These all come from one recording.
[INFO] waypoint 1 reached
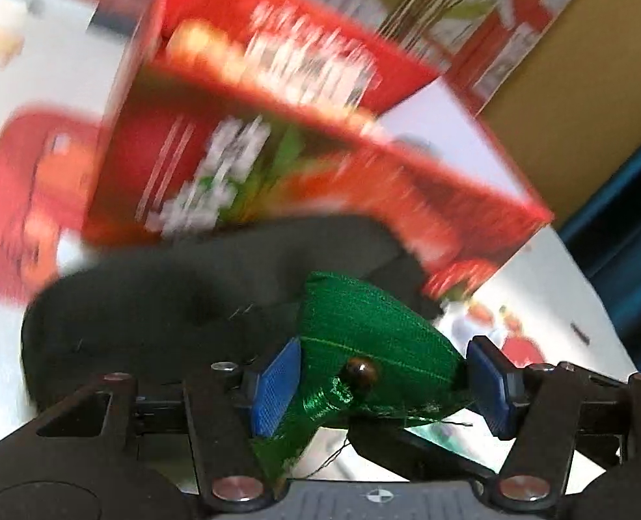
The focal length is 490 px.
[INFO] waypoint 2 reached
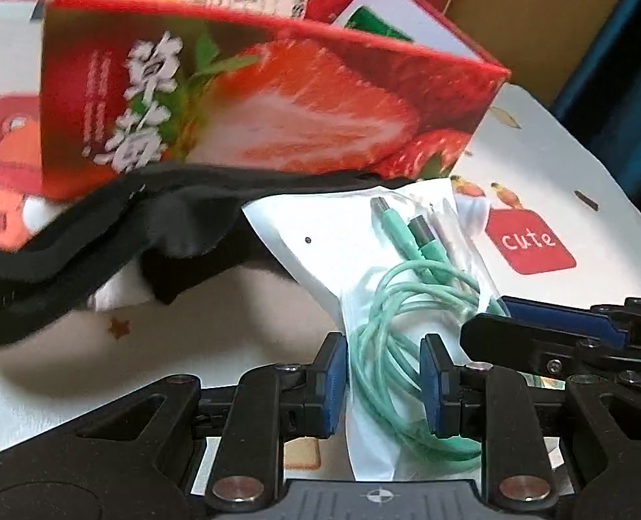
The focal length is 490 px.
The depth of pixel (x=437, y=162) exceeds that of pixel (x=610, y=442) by 27.5 centimetres.
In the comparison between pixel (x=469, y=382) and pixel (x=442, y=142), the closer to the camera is pixel (x=469, y=382).
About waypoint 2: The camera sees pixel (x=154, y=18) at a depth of 18.6 centimetres.
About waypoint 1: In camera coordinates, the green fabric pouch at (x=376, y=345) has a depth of 14.2 centimetres.
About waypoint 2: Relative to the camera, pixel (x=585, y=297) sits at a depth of 36.6 centimetres.
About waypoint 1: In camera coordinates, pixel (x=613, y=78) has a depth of 71.0 centimetres.
